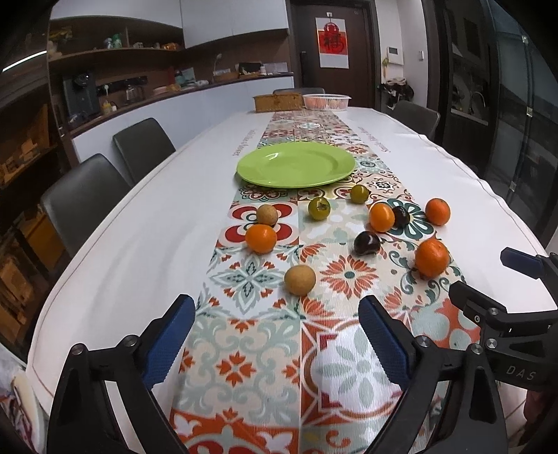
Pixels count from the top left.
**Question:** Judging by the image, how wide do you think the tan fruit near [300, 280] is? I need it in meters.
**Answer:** Roughly 0.027 m

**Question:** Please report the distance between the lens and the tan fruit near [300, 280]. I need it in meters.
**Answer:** Roughly 0.178 m

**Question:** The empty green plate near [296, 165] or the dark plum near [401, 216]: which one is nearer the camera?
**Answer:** The dark plum

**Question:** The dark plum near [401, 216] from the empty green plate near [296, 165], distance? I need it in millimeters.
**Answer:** Roughly 229 mm

